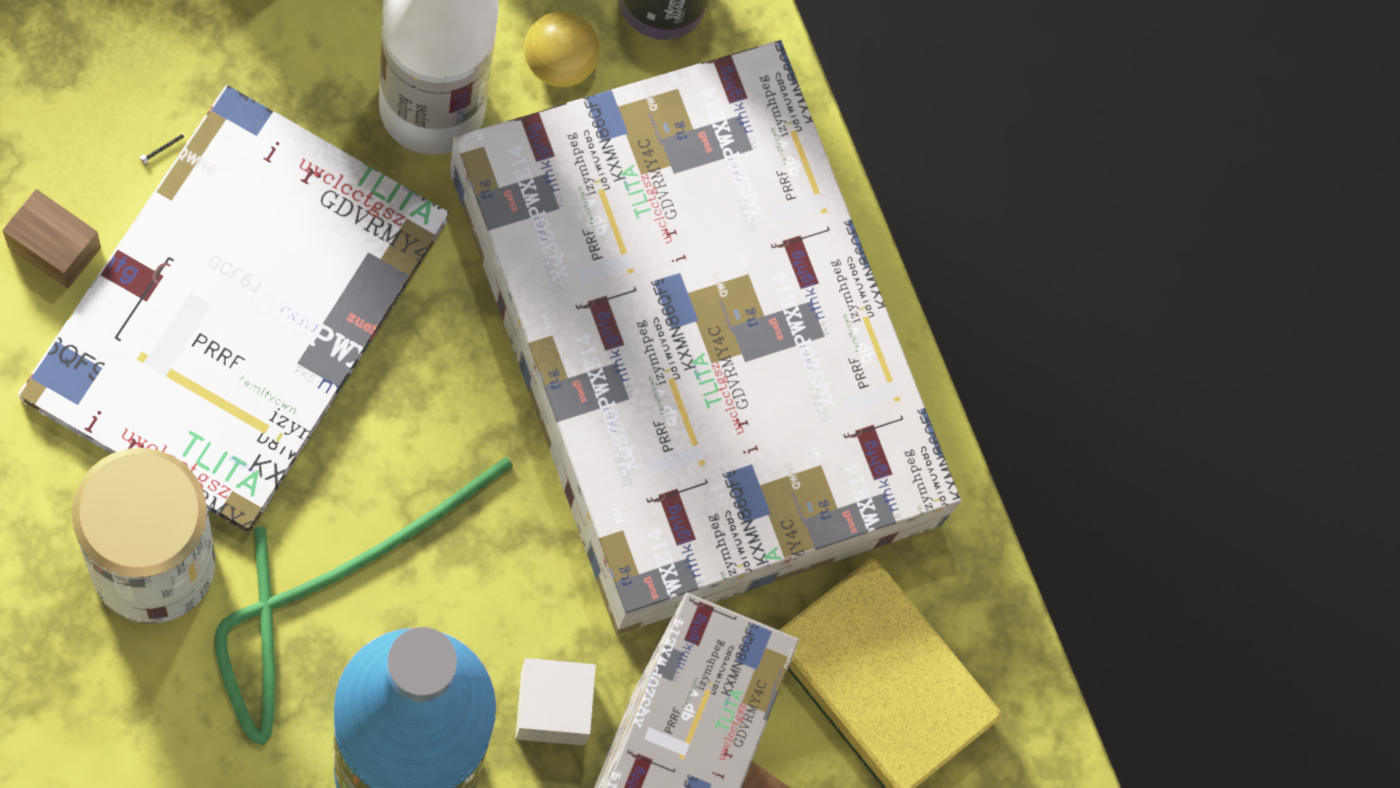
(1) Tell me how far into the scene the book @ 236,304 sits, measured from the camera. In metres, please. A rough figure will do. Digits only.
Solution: 1.6
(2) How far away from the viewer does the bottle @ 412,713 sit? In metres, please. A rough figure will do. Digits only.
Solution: 1.3
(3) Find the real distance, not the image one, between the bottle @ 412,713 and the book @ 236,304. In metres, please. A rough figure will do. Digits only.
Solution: 0.4
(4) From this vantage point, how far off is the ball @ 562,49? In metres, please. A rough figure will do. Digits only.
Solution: 1.7
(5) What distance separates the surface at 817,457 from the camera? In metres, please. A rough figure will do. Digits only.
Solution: 1.6
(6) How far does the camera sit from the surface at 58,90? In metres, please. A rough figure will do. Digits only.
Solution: 1.7
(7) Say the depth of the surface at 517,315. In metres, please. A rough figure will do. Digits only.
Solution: 1.6
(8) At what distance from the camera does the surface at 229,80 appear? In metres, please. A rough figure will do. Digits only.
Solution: 1.7
